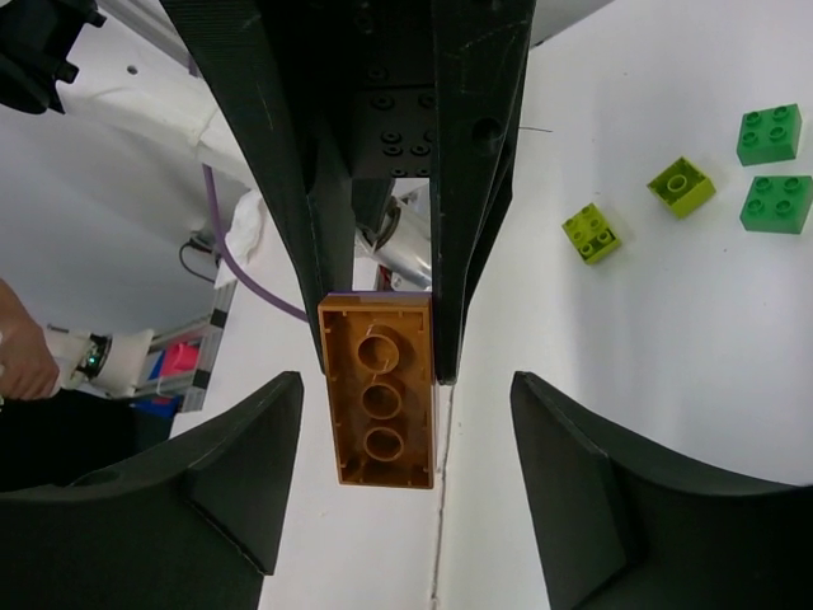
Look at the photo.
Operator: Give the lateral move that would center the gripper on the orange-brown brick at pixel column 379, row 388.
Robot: Left 8mm.
